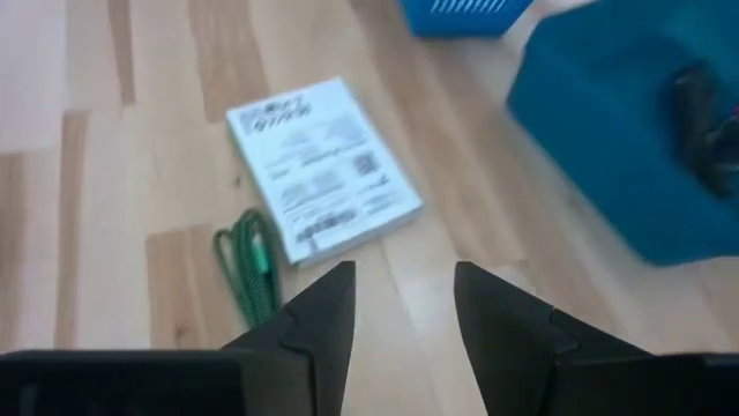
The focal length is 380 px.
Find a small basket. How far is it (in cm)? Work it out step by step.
Location: (440, 17)
Endpoints: (408, 18), (516, 18)
Size in pixels = 516 - 408 = 108 px
True size ≈ 9.4 cm
Depth = focal length · true size / size in pixels = 380 · 9.4 / 108 = 33.1 cm
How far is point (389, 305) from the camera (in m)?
0.217
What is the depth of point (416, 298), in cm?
22.1
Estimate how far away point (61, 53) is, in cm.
26.6
